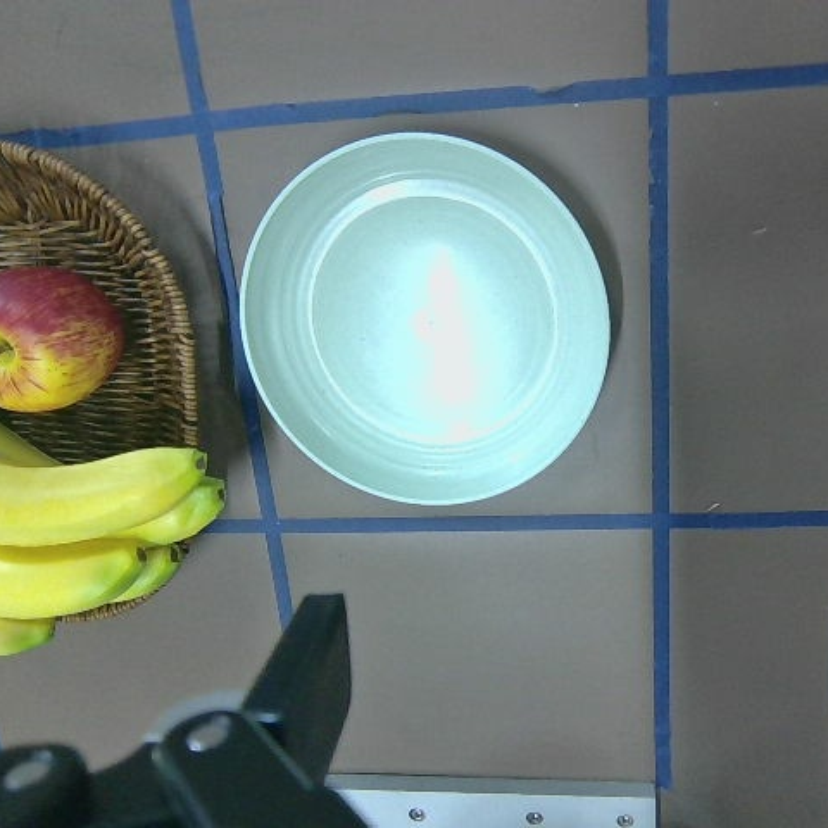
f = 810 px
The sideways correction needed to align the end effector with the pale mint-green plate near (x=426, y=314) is seven centimetres left.
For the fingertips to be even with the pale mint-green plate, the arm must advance twenty-nine centimetres.
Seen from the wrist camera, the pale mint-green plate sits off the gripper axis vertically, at three centimetres up.
